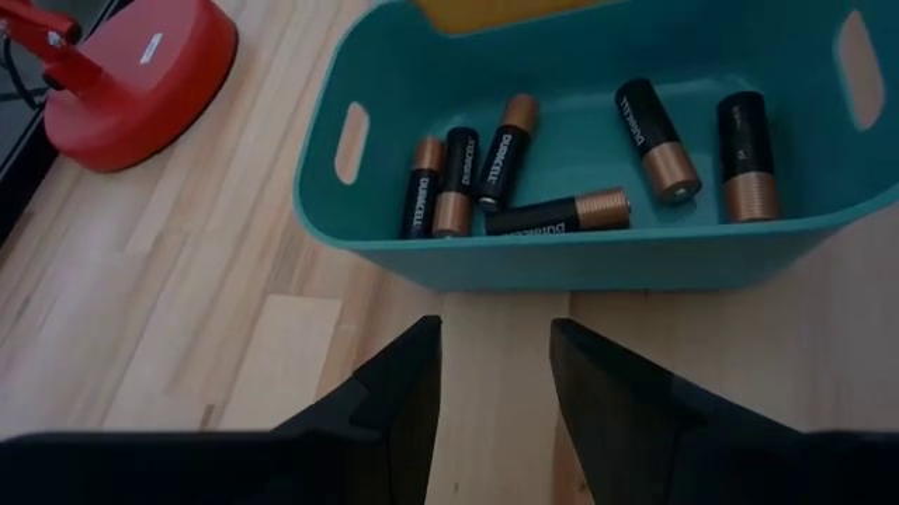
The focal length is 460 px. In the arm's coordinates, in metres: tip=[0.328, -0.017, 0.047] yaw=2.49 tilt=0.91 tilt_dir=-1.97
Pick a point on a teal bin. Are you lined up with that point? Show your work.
Teal bin: pixel (431, 82)
Going straight down, the gripper lands at: (531, 387)
Offset right in the image ≈ -0.026 m
Offset up in the image ≈ 0.121 m
Image right, in the arm's axes = (cos(yaw), sin(yaw)) = (cos(2.49), sin(2.49)) = (-0.795, 0.606)
Image up, in the arm's axes = (-sin(yaw), cos(yaw)) = (-0.606, -0.795)
Move = offset right * image right + offset up * image up = -0.026 * (-0.795, 0.606) + 0.121 * (-0.606, -0.795) = (-0.053, -0.112) m
Goal = tip + move = (0.328, -0.017) + (-0.053, -0.112) = (0.275, -0.129) m
Length of the move = sqrt((-0.053)^2 + (-0.112)^2) = 0.124 m
Lined up (within 0.02 m)? 0.124 >= 0.02, so no
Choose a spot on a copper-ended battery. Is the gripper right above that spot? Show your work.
Copper-ended battery: pixel (747, 156)
Going straight down, the gripper lands at: (531, 387)
Offset right in the image ≈ 0.078 m
Offset up in the image ≈ 0.062 m
Image right, in the arm's axes = (cos(yaw), sin(yaw)) = (cos(2.49), sin(2.49)) = (-0.795, 0.606)
Image up, in the arm's axes = (-sin(yaw), cos(yaw)) = (-0.606, -0.795)
Move = offset right * image right + offset up * image up = 0.078 * (-0.795, 0.606) + 0.062 * (-0.606, -0.795) = (-0.100, -0.002) m
Goal = tip + move = (0.328, -0.017) + (-0.100, -0.002) = (0.228, -0.019) m
Length of the move = sqrt((-0.100)^2 + (-0.002)^2) = 0.100 m
Lined up (within 0.02 m)? 0.100 >= 0.02, so no
